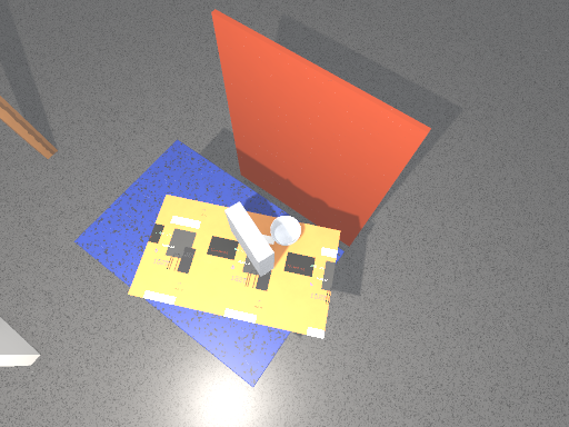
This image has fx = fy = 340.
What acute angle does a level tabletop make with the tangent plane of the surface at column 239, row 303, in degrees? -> roughly 0 degrees
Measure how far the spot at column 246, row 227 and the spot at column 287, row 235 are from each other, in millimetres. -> roughly 240mm
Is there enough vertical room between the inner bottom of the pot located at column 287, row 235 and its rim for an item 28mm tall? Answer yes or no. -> yes
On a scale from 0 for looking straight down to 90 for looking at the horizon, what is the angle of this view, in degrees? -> roughly 23 degrees
